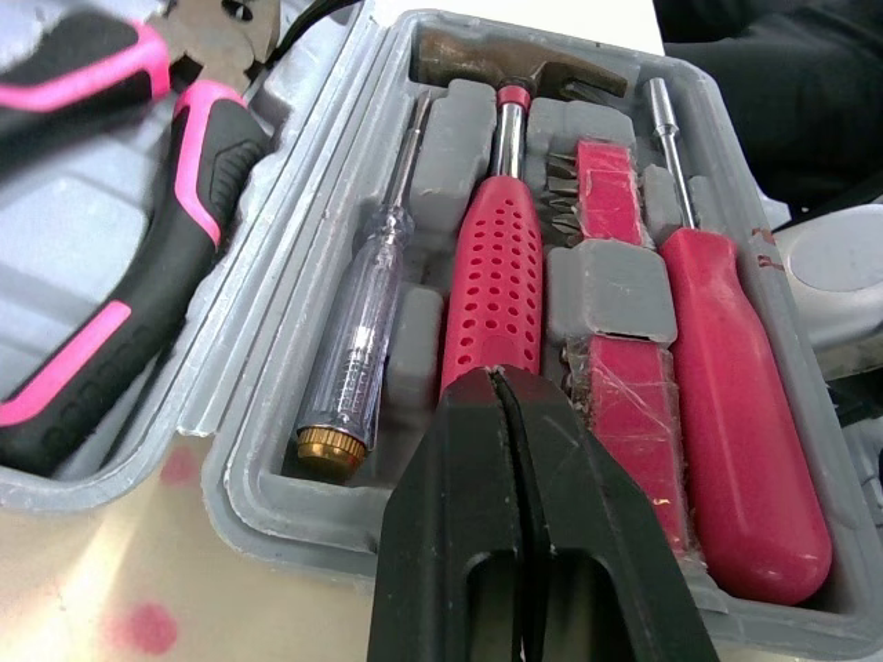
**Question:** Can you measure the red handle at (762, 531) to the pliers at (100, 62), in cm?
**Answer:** approximately 17.7 cm

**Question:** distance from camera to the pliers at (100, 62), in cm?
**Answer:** approximately 13.3 cm

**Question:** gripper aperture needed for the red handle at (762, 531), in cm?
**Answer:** approximately 2.2 cm

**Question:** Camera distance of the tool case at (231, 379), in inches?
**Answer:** approximately 3.8 in

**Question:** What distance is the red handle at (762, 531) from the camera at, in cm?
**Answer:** approximately 9.1 cm

